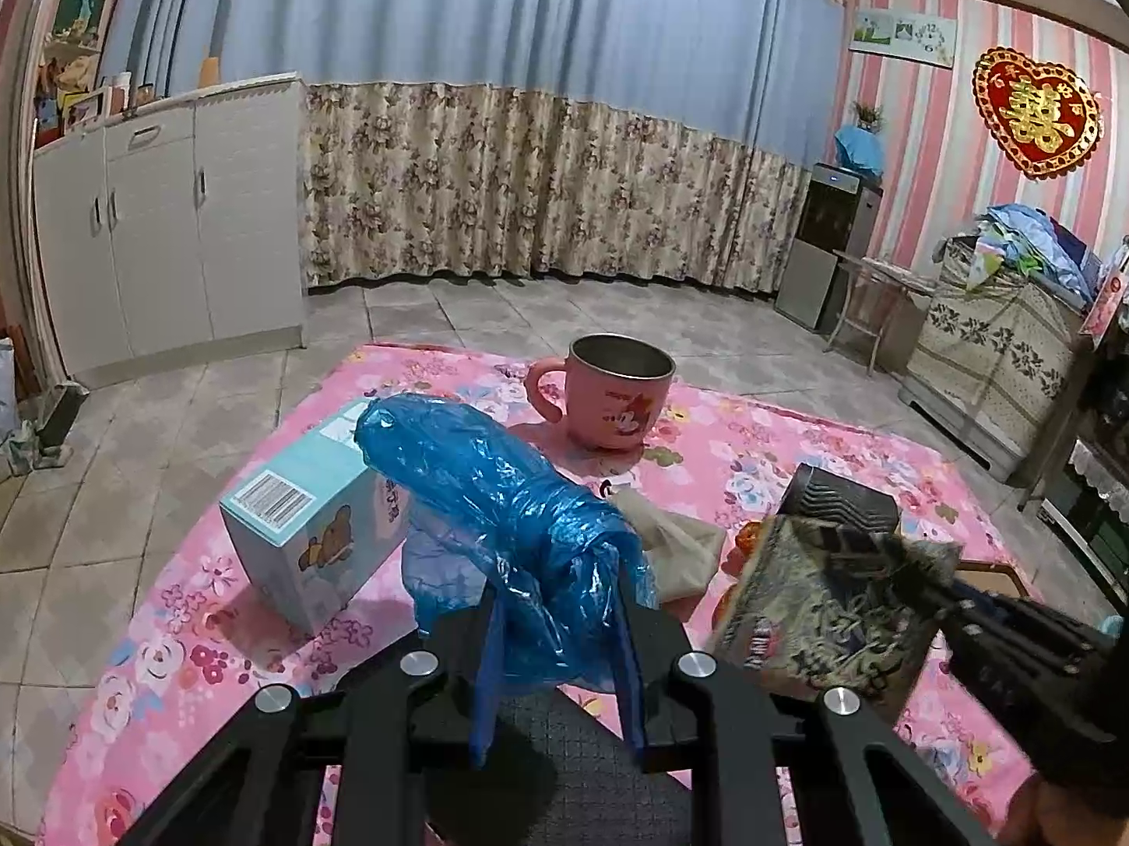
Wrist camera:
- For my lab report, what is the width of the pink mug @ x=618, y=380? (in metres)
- 0.092 metres
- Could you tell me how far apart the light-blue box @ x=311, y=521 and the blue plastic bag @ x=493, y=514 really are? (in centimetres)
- 10.2 centimetres
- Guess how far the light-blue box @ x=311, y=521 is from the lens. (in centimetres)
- 18.1 centimetres
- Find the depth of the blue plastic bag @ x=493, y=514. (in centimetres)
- 12.5 centimetres
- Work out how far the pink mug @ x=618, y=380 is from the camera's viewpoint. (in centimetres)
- 31.9 centimetres
